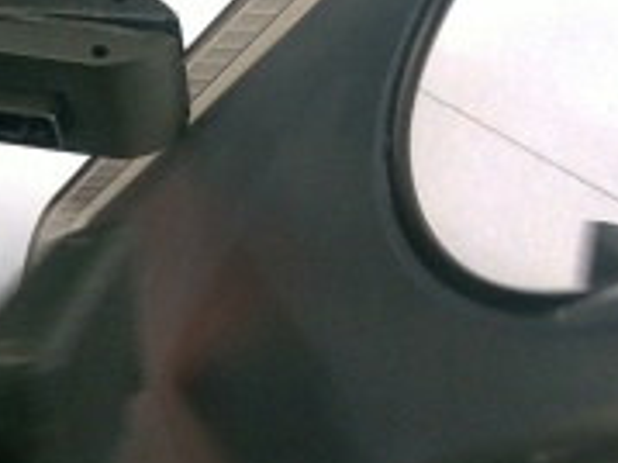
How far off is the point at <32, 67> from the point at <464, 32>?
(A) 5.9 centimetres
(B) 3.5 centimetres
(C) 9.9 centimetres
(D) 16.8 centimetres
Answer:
D
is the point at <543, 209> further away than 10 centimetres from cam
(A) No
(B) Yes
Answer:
B
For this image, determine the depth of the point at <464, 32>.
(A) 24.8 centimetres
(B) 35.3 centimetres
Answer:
A
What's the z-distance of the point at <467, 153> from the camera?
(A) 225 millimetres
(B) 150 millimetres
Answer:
A
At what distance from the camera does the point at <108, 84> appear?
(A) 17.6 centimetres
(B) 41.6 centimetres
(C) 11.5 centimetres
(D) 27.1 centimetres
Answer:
C
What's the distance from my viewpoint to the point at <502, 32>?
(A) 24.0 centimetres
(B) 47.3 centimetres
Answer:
A
